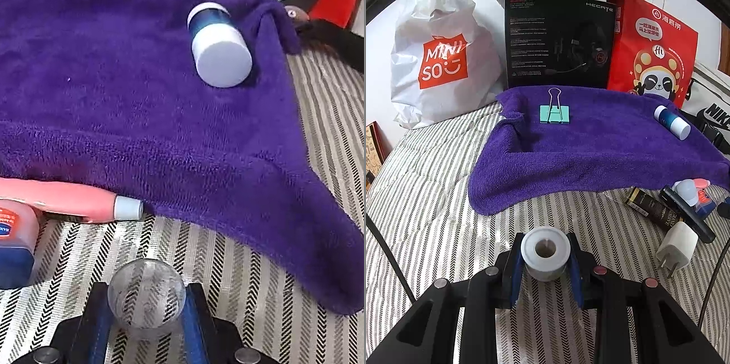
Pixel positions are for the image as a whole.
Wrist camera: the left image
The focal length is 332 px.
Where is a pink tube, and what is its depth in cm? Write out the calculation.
Location: (54, 198)
Opposite edges: (59, 214), (65, 182)
Size in the image = sqrt((65 - 59)^2 + (214 - 182)^2) = 33 px
Real size: about 1.4 cm
Distance = focal length * real size / size in the image = 332 * 1.4 / 33 = 14.1 cm
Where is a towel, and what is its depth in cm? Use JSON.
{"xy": [86, 101], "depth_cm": 19.4}
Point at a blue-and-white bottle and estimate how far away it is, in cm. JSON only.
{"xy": [219, 44], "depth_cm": 17.8}
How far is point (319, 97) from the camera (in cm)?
21.1
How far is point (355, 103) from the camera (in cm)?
21.2
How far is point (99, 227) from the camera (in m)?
0.15
